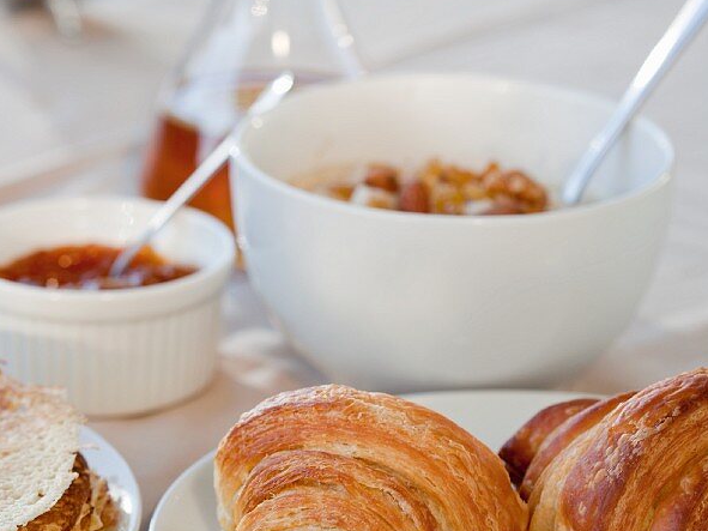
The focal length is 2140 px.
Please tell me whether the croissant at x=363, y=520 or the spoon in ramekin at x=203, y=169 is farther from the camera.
The spoon in ramekin
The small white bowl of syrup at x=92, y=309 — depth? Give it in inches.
27.6 in
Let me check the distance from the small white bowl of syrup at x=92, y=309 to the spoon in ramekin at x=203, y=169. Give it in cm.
9.8 cm
